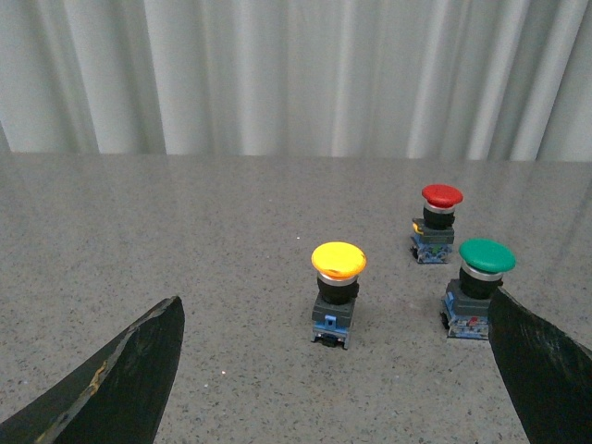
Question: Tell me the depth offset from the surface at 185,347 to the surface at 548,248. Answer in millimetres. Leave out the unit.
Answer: 133

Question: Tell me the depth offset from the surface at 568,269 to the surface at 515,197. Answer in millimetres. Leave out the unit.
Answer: 155

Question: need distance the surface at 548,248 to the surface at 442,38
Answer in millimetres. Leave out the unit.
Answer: 367

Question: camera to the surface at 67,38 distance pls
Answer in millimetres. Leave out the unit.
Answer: 604

